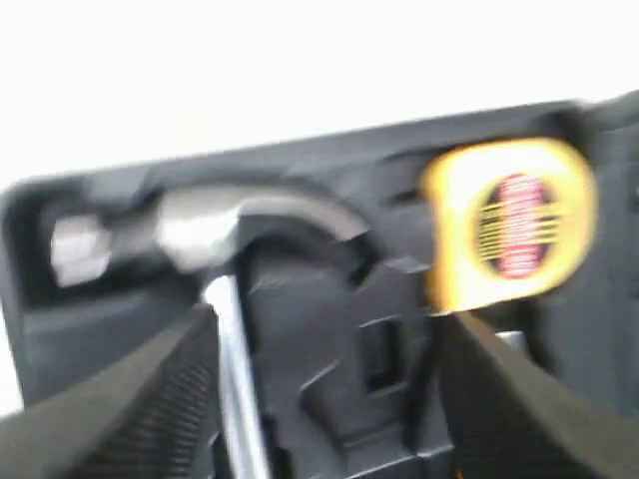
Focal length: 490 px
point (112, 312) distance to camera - 0.154 m
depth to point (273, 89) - 0.189 m
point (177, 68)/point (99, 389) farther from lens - point (177, 68)
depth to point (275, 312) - 0.174 m
